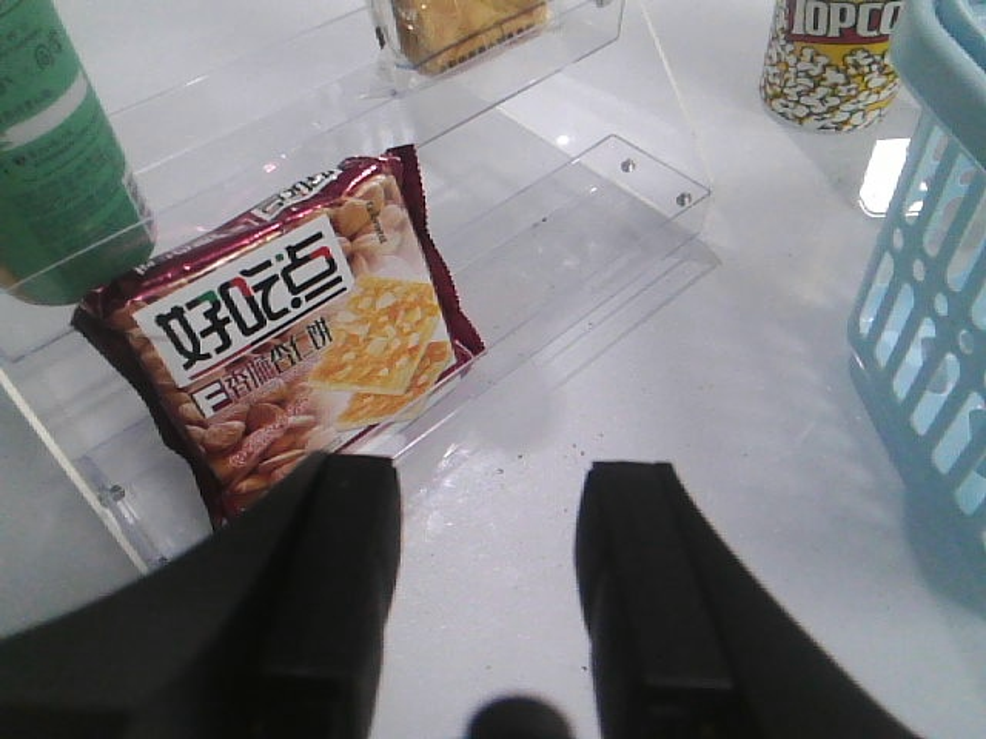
Operator: Moving your eyes downward from the top of the picture, which do you hit first: the popcorn cup or the maroon snack packet at 302,327?
[A] the popcorn cup
[B] the maroon snack packet
Robot: [A] the popcorn cup
Operator: Does a band rising from the image's bottom edge touch the popcorn cup before it touches the maroon snack packet at 302,327?
[A] yes
[B] no
Robot: [B] no
Operator: To touch the green bottle at 73,214 and then the popcorn cup, should the gripper travel to the right or left?
[A] right
[B] left
Robot: [A] right
Operator: From the viewpoint of someone facing the lens, which side is the popcorn cup on when compared to the maroon snack packet at 302,327, right or left?
[A] left
[B] right
Robot: [A] left
Operator: Suppose both were swapped for identical balls at the same spots. Which ball would appear tinier, the maroon snack packet at 302,327 or the popcorn cup?
[A] the popcorn cup
[B] the maroon snack packet
Robot: [A] the popcorn cup
Operator: Which direction, right or left as seen in the image, should the green bottle at 73,214 be nudged to get it farther from the maroon snack packet at 302,327?
[A] right
[B] left
Robot: [B] left
